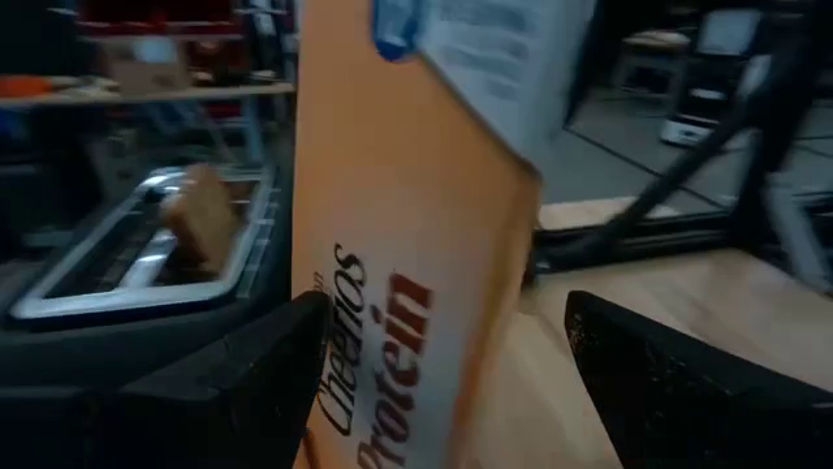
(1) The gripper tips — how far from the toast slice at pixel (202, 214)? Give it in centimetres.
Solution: 19.9 centimeters
